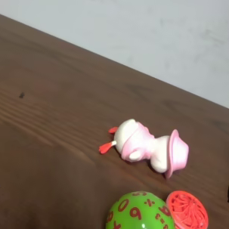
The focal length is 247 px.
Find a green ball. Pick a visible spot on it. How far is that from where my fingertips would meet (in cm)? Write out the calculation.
Where the fingertips would meet: pixel (105, 180), depth: about 9.5 cm
Green ball: pixel (141, 212), depth: about 21.6 cm
Ahead = object depth - fingertip depth = 21.6 - 9.5 = 12.1 cm
Right of the fingertips: about 3.0 cm
Down from the fingertips: about 7.2 cm
Distance = sqrt(ahead^2 + right^2 + down^2) = sqrt(12.1^2 + 3.0^2 + 7.2^2) = 14.4 cm
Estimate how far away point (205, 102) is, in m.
0.599
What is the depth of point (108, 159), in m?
0.343
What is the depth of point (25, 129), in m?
0.341
